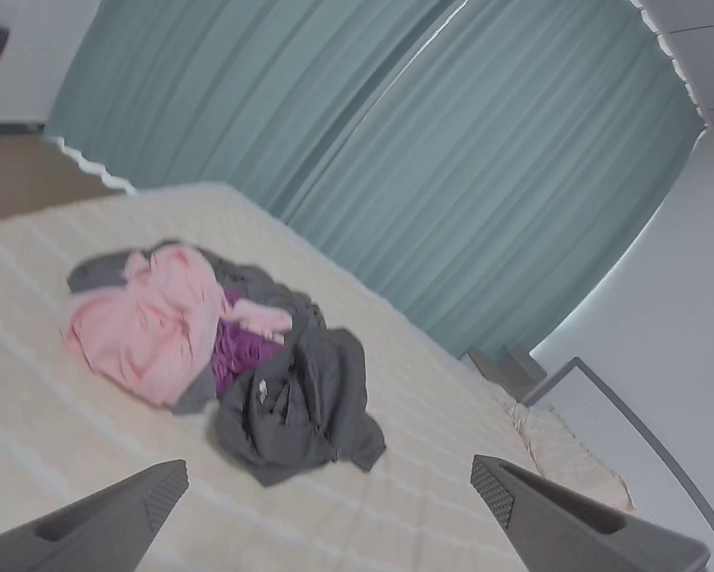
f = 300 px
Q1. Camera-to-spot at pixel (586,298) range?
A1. Approximately 1.72 meters.

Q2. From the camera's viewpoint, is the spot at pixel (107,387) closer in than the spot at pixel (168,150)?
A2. yes

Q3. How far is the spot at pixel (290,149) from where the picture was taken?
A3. Its depth is about 1.37 meters.

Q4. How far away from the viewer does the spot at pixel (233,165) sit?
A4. 1.37 meters or so.

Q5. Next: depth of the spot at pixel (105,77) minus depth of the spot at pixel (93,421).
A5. It's 0.90 meters deeper.

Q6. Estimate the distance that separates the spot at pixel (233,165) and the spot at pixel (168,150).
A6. That's roughly 0.36 meters.

